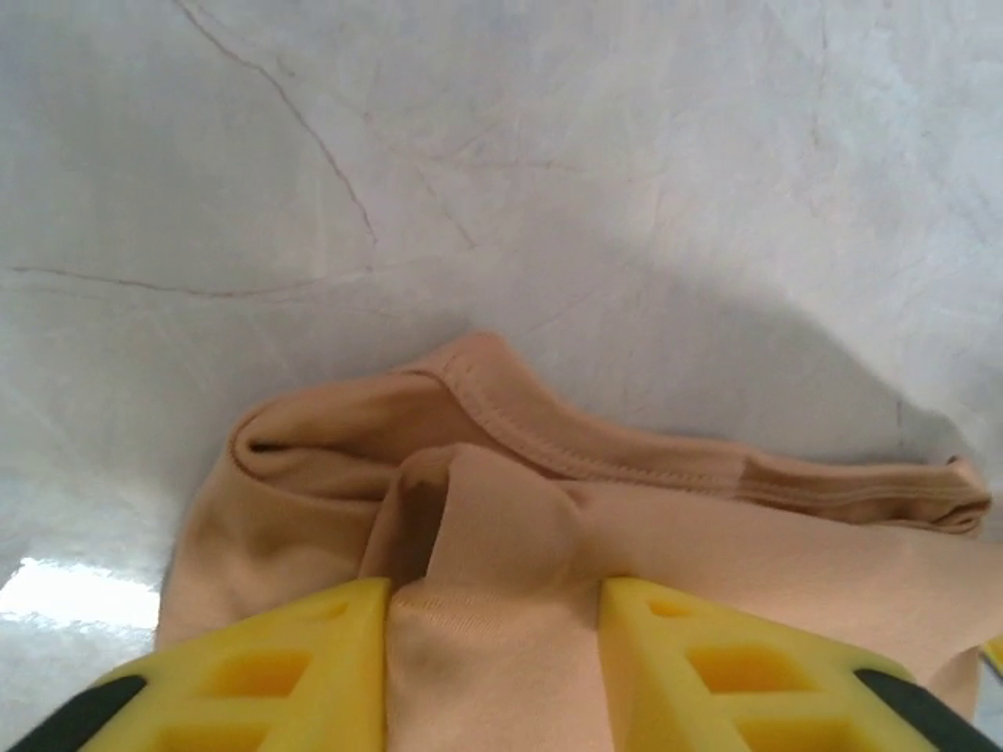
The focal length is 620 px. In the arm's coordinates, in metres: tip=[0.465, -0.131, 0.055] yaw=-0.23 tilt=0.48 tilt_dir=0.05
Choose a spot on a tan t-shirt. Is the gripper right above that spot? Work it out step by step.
Tan t-shirt: at (721, 525)
Where the gripper would land: (497, 610)
Error right in the image ≈ 0.047 m
Error up in the image ≈ 0.001 m
Image right, in the arm's axes = (cos(yaw), sin(yaw)) = (cos(-0.23), sin(-0.23)) = (0.974, -0.228)
Image up, in the arm's axes = (-sin(yaw), cos(yaw)) = (0.228, 0.974)
Move = error right * image right + error up * image up = 0.047 * (0.974, -0.228) + 0.001 * (0.228, 0.974) = (0.046, -0.010) m
Goal = tip + move = (0.465, -0.131) + (0.046, -0.010) = (0.511, -0.141) m
Length of the move = sqrt(0.046^2 + (-0.010)^2) = 0.047 m
Lined up (within 0.02 m)? 0.047 >= 0.02, so no
